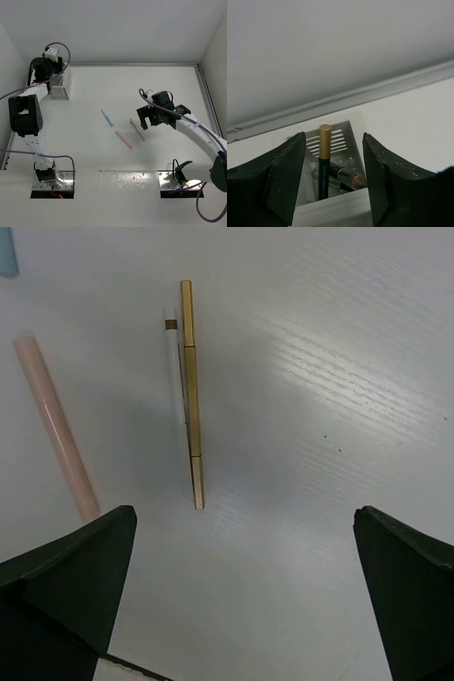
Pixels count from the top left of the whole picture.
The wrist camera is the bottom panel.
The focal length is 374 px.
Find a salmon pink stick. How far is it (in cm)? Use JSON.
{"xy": [56, 430], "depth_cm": 25.6}
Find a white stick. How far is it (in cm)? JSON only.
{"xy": [173, 369], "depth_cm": 24.5}
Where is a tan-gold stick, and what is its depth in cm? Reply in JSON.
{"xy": [190, 397], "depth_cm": 24.7}
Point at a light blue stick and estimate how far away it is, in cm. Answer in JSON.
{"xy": [0, 251], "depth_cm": 22.7}
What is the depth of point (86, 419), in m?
0.256
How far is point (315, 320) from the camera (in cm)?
23.7
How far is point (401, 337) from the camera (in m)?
0.239
